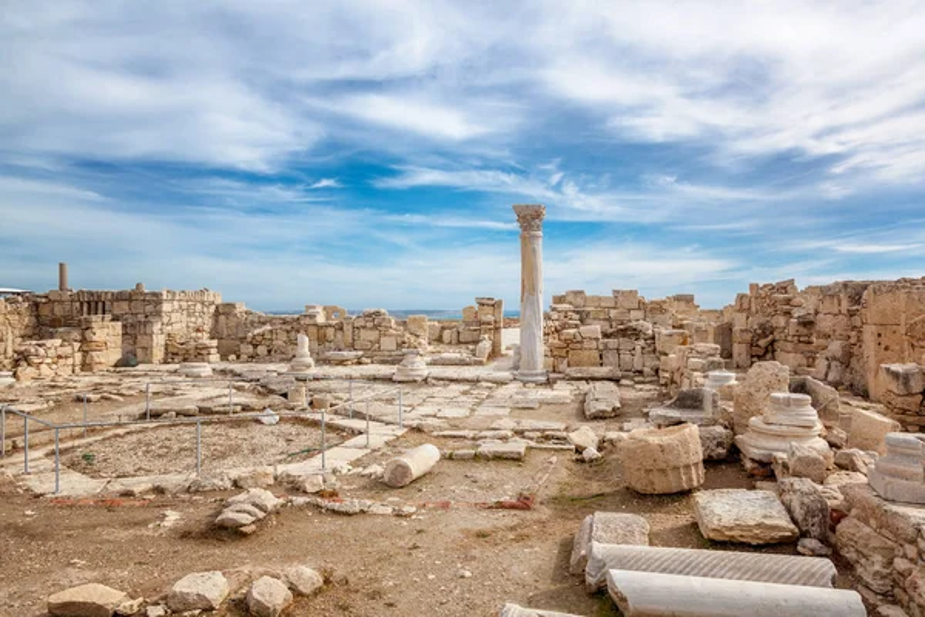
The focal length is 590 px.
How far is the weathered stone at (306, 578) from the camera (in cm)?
432.0
